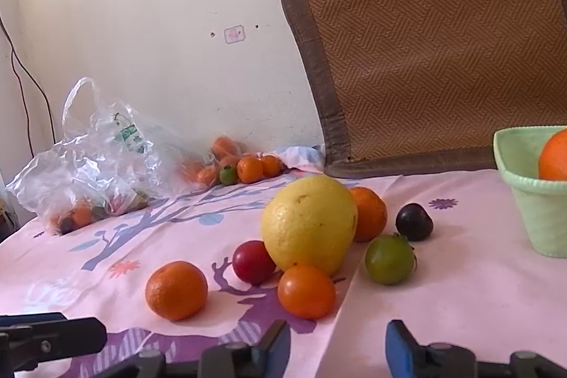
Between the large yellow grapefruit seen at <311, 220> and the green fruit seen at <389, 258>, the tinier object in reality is the green fruit.
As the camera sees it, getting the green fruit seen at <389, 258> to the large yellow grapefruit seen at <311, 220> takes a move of 4 cm left, 2 cm up and 0 cm back.
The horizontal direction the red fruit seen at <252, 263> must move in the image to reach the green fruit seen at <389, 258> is right.
